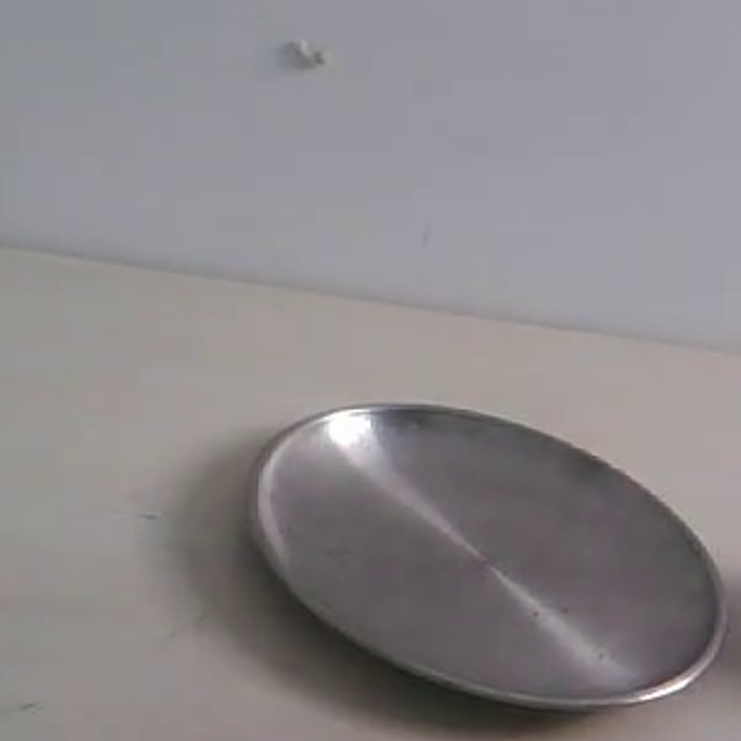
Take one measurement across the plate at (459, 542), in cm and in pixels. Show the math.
True size ~ 19.7 cm
Edge pixels: (256, 479), (723, 635)
Size in the image = sqrt((723 - 256)**2 + (635 - 479)**2) = 492 px
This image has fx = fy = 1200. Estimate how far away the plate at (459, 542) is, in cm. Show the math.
Distance from the camera = focal length * true size / size in the image = 1200 * 19.7 / 492 = 48.0 cm
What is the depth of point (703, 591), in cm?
50.7
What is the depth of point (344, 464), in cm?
52.1
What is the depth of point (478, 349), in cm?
69.0
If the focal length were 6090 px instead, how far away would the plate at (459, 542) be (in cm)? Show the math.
Distance from the camera = focal length * true size / size in the image = 6090 * 19.7 / 492 = 243.8 cm
